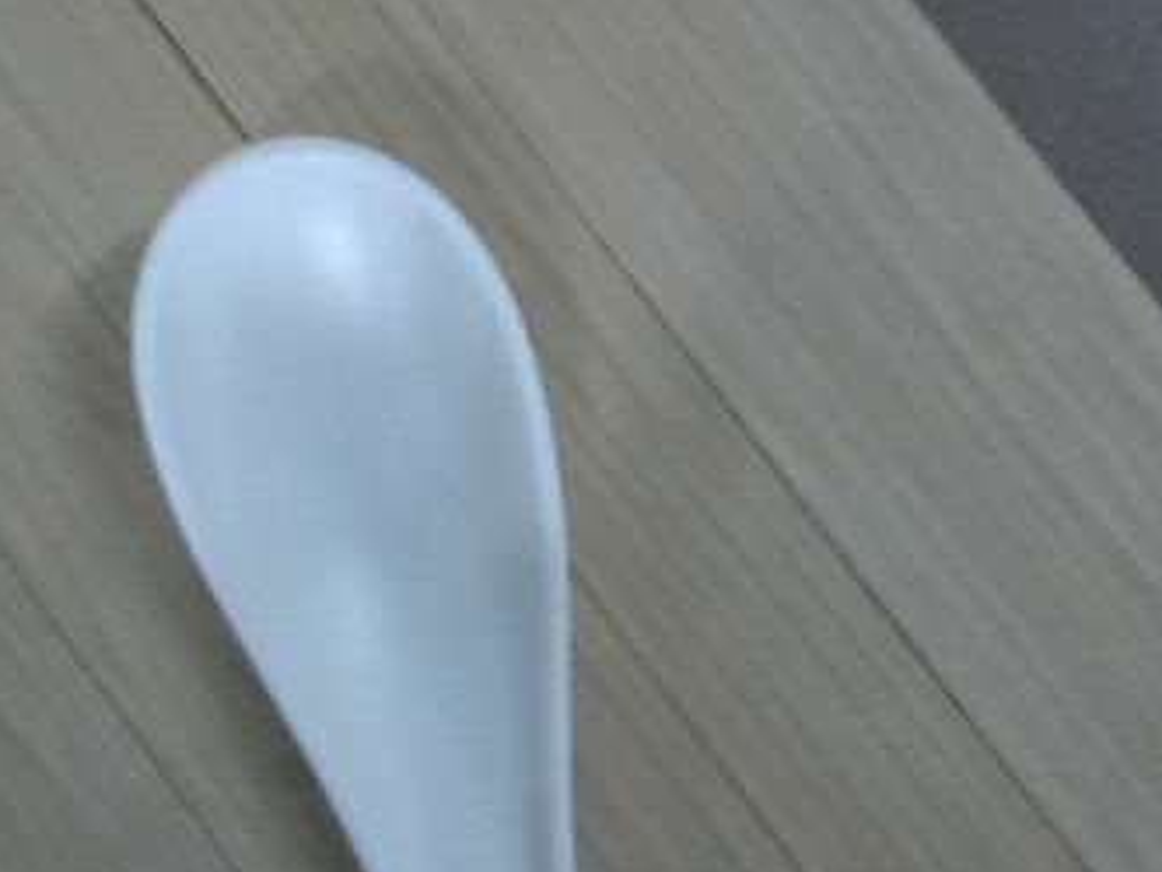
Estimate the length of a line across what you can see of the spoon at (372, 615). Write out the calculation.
Physical span ≈ 3.1 cm
Opposite edges: (245, 652), (568, 560)
Span in pixels = sqrt((568 - 245)^2 + (652 - 560)^2) = 336 px
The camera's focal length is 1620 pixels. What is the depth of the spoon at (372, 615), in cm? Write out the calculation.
Distance from the camera = focal length * physical span / span in pixels = 1620 * 3.1 / 336 = 14.9 cm
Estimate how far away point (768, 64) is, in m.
0.17
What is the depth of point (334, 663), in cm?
15.1
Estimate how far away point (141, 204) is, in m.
0.17
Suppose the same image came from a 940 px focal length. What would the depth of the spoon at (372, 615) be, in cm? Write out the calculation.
Distance from the camera = focal length * physical span / span in pixels = 940 * 3.1 / 336 = 8.7 cm
